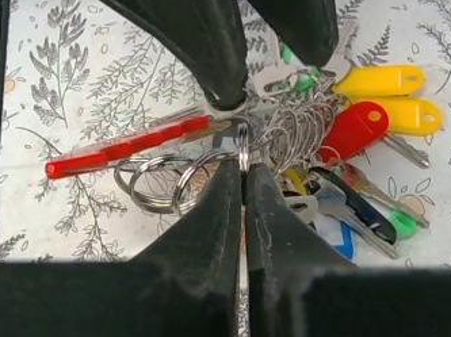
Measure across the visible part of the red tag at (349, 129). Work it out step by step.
Real size ≈ 2.1 cm
Edges: (339, 114), (363, 150)
Size in the image = sqrt((363 - 339)^2 + (150 - 114)^2) = 43 px
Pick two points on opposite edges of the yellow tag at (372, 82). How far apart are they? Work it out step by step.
Real size ≈ 4.7 cm
Edges: (334, 85), (424, 80)
Size in the image = sqrt((424 - 334)^2 + (85 - 80)^2) = 90 px
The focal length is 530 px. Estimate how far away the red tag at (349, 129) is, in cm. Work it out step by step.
Depth = focal length * real size / size in the image = 530 * 2.1 / 43 = 25.9 cm
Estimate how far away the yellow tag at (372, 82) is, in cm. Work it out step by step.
Depth = focal length * real size / size in the image = 530 * 4.7 / 90 = 27.7 cm
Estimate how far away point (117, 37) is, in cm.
32.8
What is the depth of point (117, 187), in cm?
26.4
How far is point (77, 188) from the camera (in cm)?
26.6
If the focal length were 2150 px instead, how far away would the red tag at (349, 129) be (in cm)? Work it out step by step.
Depth = focal length * real size / size in the image = 2150 * 2.1 / 43 = 105.0 cm
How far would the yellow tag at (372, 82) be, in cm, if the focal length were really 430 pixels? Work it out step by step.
Depth = focal length * real size / size in the image = 430 * 4.7 / 90 = 22.5 cm
